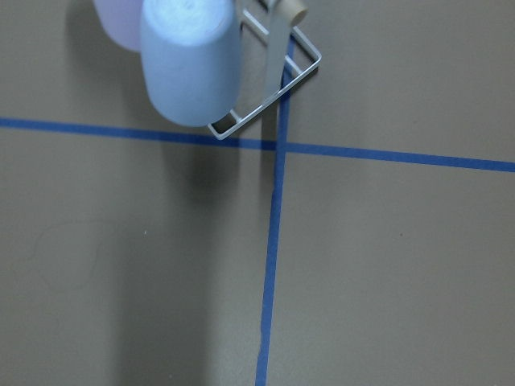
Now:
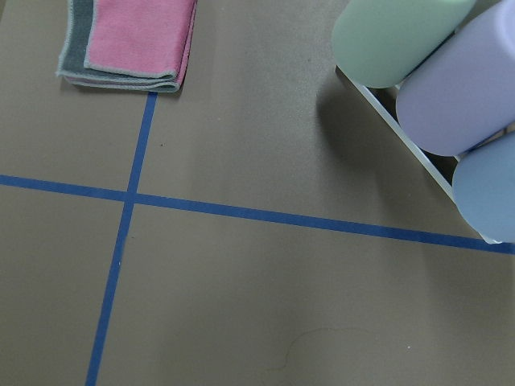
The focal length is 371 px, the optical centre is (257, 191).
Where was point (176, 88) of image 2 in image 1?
out of view
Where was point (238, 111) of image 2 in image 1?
out of view
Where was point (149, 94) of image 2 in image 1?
out of view
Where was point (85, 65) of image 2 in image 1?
out of view
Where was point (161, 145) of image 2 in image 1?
out of view
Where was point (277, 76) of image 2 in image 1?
out of view
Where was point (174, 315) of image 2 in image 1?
out of view
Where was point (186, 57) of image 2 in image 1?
out of view
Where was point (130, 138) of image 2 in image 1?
out of view
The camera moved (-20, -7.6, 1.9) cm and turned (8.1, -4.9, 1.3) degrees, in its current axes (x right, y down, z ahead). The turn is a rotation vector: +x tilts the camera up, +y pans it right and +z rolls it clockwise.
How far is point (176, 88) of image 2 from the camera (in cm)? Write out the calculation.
Same point in image 1: out of view, so can't triangulate
Depth ≈ 37.6 cm
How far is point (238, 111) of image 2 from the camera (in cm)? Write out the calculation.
Same point in image 1: out of view, so can't triangulate
Depth ≈ 37.9 cm
